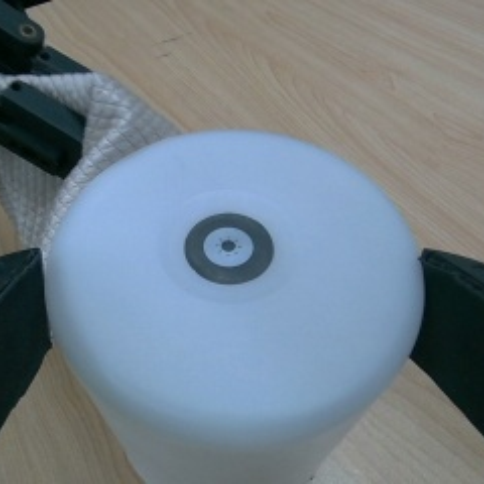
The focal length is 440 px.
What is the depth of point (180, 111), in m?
0.33
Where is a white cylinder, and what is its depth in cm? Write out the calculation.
Position in the image: (234, 277)
Edge pixels: (49, 307), (420, 307)
Size in the image = 420 - 49 = 371 px
True size ≈ 6.9 cm
Depth = focal length * true size / size in the image = 440 * 6.9 / 371 = 8.2 cm
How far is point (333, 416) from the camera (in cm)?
6.8
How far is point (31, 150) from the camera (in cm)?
13.0
